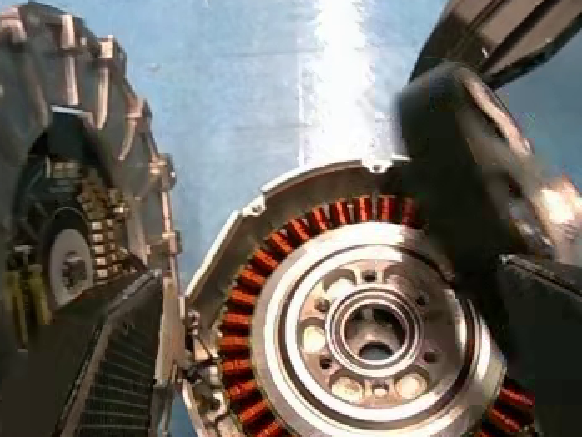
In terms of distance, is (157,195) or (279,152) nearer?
(157,195)

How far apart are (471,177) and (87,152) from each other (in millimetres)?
72

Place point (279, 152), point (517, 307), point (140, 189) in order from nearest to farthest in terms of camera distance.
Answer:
point (517, 307) < point (140, 189) < point (279, 152)

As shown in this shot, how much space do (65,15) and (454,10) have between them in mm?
97

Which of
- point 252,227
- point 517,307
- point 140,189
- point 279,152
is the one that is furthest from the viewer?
point 279,152

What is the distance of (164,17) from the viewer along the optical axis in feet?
0.77

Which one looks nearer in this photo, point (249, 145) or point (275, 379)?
point (275, 379)

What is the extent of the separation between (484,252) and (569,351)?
42 mm

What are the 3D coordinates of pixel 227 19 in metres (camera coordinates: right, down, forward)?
(-0.023, -0.071, 0.233)

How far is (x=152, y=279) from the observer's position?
0.11 meters

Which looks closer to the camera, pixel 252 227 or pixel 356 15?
pixel 252 227

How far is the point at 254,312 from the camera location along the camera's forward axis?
6.19 inches

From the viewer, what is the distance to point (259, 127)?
0.21 meters

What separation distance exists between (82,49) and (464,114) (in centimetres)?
7.1

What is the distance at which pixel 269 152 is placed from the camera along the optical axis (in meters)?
0.20

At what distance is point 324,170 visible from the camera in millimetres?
167

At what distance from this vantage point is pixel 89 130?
0.12m

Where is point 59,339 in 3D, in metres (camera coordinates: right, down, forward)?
(-0.028, 0.015, 0.079)

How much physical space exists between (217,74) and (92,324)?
0.496 feet

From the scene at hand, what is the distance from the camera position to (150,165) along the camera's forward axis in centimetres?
14.3

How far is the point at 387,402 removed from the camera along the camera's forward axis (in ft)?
0.48

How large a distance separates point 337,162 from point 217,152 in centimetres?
5.3

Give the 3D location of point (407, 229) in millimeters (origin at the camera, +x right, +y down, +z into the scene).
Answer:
(28, 3, 162)
